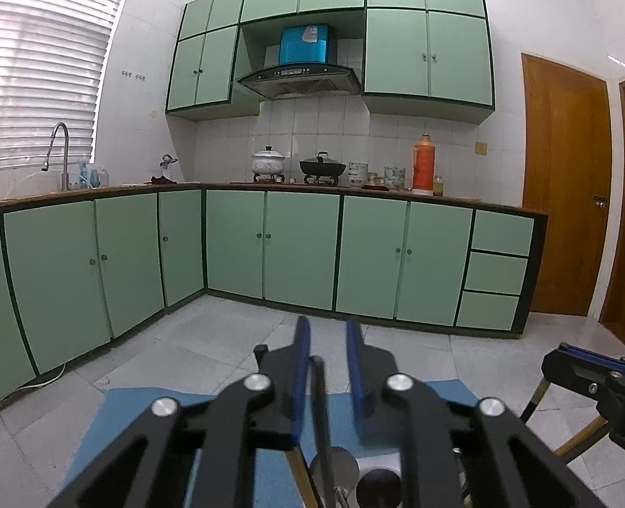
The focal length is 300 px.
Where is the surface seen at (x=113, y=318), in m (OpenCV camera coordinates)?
(-1.005, 0.322, 1.253)

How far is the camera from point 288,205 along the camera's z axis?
1.763 meters

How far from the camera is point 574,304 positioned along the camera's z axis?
1.796 m

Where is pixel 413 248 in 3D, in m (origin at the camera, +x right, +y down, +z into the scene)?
(0.552, -0.031, 1.590)

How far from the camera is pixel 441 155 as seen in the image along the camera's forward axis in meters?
1.930

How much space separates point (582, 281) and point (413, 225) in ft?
5.682

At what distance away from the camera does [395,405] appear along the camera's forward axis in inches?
2.80

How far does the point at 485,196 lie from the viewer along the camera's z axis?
6.206 feet

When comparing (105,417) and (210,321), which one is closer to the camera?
(105,417)

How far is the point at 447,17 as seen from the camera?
1.290 metres

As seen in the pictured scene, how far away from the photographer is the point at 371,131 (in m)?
2.046

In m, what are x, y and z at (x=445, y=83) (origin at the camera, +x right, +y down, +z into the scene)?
(0.757, -0.990, 1.415)

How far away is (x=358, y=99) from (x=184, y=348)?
201.0 cm

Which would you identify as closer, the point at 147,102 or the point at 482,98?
the point at 482,98

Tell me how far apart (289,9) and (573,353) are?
90.10 inches

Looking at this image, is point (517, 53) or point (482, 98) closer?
point (482, 98)

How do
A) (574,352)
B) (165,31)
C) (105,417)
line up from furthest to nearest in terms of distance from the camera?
(165,31) → (105,417) → (574,352)

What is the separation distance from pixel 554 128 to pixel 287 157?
214.5 centimetres

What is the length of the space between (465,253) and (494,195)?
2.396ft

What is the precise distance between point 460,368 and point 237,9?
2.775 m

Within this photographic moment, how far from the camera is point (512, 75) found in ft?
5.256

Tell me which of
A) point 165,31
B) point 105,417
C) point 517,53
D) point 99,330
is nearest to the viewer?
point 105,417

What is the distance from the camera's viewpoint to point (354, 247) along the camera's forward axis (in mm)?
1697
